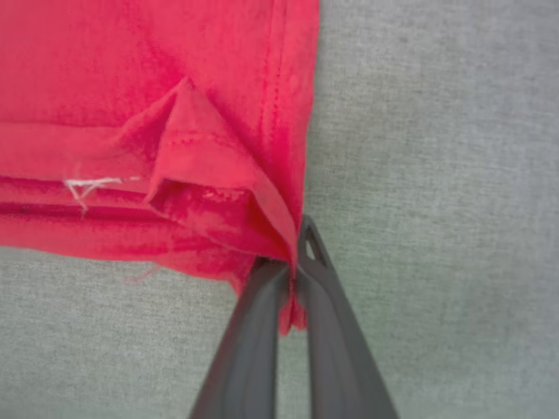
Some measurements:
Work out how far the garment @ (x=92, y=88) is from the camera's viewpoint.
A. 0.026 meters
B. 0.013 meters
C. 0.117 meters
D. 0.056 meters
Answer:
C.
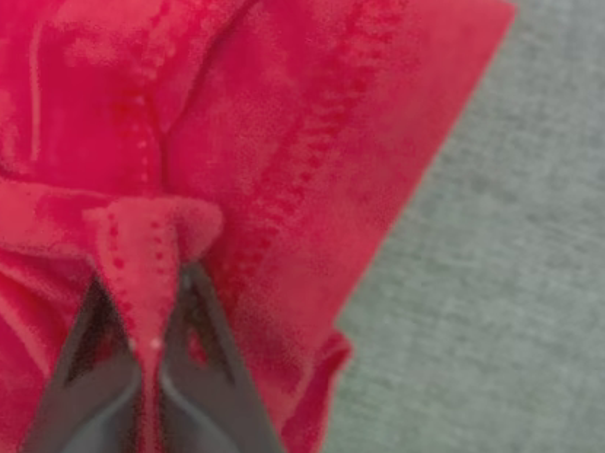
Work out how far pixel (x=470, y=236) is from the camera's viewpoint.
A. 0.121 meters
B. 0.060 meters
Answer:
A.
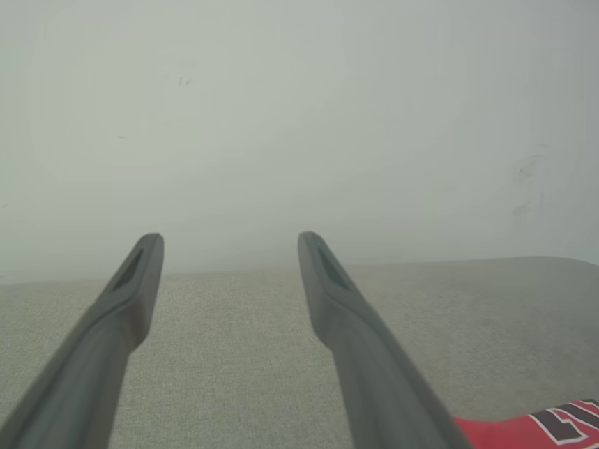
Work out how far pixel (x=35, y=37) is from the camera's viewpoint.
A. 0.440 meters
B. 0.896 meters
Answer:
A.
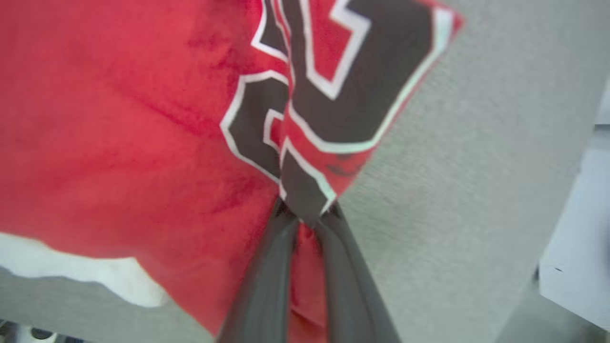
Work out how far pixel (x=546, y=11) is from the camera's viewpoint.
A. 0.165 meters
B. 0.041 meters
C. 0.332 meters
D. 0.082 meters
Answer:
A.
